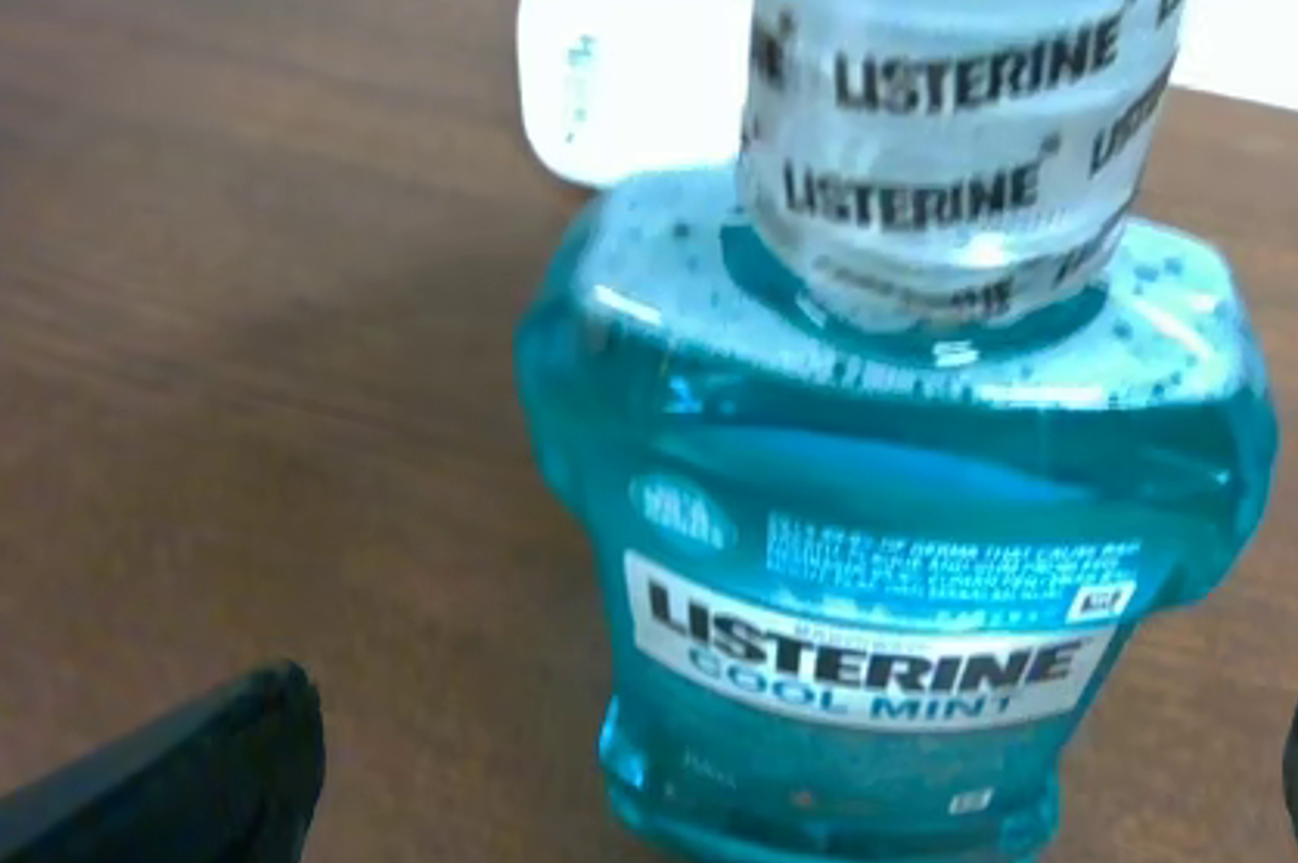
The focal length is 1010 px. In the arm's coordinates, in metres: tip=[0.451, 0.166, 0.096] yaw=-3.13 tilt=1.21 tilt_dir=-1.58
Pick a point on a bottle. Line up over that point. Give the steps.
Bottle: at (920, 507)
Going straight down, the gripper lands: below the picture
Offset right in the picture ≈ 0.010 m
Offset up in the picture ≈ 0.012 m
Picture right, in the arm's axes = (cos(yaw), sin(yaw)) = (cos(-3.13), sin(-3.13)) = (-1.000, -0.012)
Picture up, in the arm's axes = (-sin(yaw), cos(yaw)) = (0.012, -1.000)
Move = offset right × picture right + offset up × picture up = 0.010 × (-1.000, -0.012) + 0.012 × (0.012, -1.000) = (-0.010, -0.012) m
Goal = tip + move = (0.451, 0.166) + (-0.010, -0.012) = (0.441, 0.154) m
Length of the move = √((-0.010)² + (-0.012)²) = 0.016 m
Lined up already (within 0.02 m)? 0.016 < 0.02, so yes
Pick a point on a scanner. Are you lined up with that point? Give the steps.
Scanner: at (579, 57)
Going straight down, the gripper lands: below the picture
Offset right in the picture ≈ -0.060 m
Offset up in the picture ≈ 0.217 m
Picture right, in the arm's axes = (cos(yaw), sin(yaw)) = (cos(-3.13), sin(-3.13)) = (-1.000, -0.012)
Picture up, in the arm's axes = (-sin(yaw), cos(yaw)) = (0.012, -1.000)
Move = offset right × picture right + offset up × picture up = -0.060 × (-1.000, -0.012) + 0.217 × (0.012, -1.000) = (0.063, -0.216) m
Goal = tip + move = (0.451, 0.166) + (0.063, -0.216) = (0.514, -0.050) m
Length of the move = √(0.063² + (-0.216)²) = 0.225 m
Lined up (within 0.02 m)? 0.225 ≥ 0.02, so no
